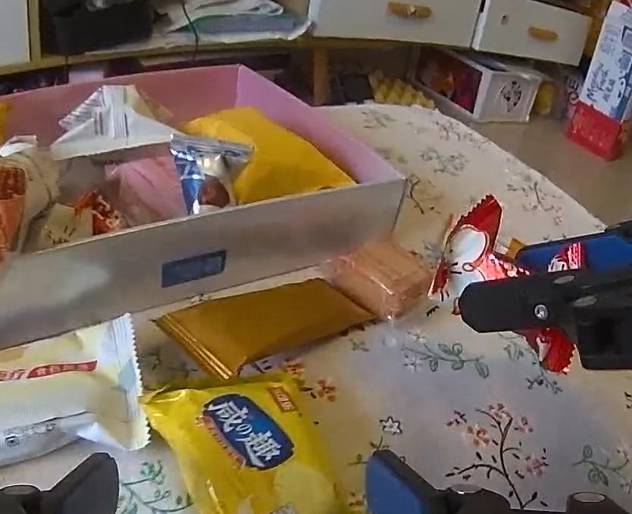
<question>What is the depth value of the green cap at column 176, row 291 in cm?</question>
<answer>Not visible</answer>
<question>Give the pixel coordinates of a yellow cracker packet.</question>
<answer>column 262, row 471</answer>
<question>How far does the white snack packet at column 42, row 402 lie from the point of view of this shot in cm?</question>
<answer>18.3</answer>
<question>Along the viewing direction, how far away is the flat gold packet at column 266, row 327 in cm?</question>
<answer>22.7</answer>
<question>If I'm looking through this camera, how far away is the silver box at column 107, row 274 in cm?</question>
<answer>22.5</answer>
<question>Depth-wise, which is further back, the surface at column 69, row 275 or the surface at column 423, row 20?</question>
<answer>surface at column 423, row 20</answer>
